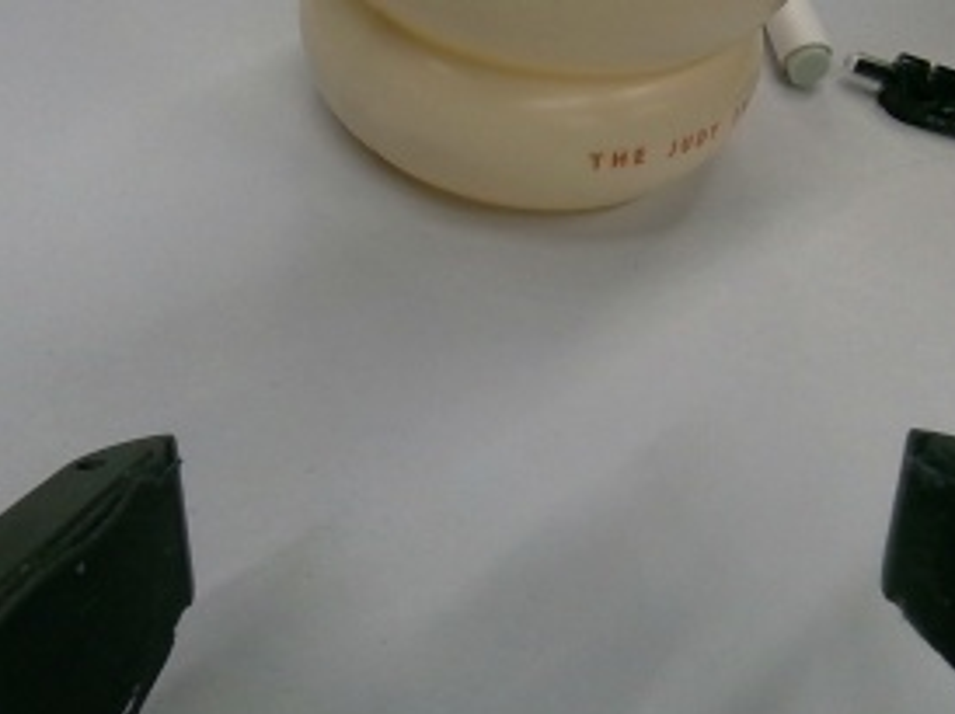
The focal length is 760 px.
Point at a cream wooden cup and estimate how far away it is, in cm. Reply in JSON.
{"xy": [555, 106], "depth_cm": 13.9}
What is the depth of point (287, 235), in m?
0.16
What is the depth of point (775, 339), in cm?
15.6
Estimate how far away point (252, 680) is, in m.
0.11
